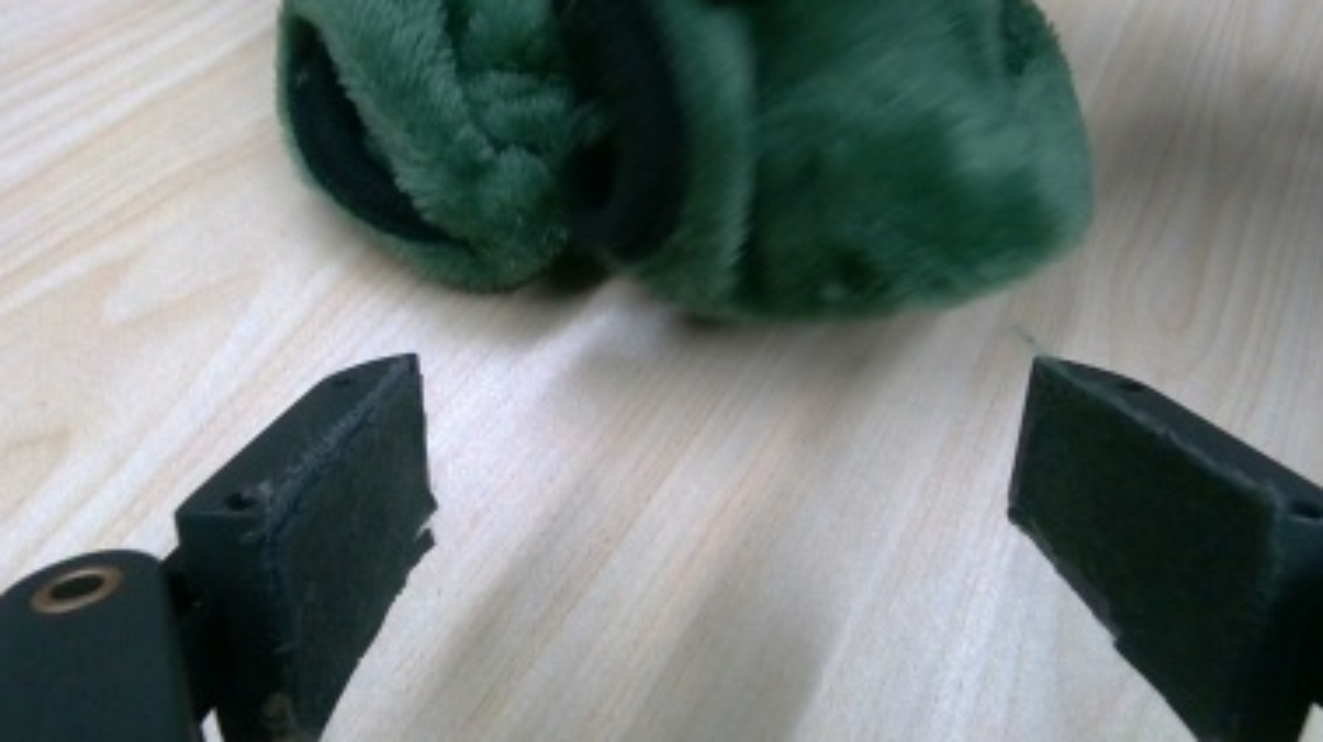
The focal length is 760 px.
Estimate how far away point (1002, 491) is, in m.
0.145
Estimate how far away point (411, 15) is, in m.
0.133
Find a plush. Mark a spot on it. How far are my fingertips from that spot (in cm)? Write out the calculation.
Where the fingertips would meet: at (719, 400), depth ≈ 11.4 cm
Plush: at (754, 113), depth ≈ 11.8 cm
Forward = object depth - fingertip depth = 11.8 - 11.4 = 0.4 cm
Right of the fingertips ≈ 0.6 cm
Down from the fingertips ≈ -4.4 cm
Straight-line distance = √(forward² + right² + down²) = √(0.4² + 0.6² + (-4.4)²) = 4.5 cm
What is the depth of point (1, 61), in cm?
17.0
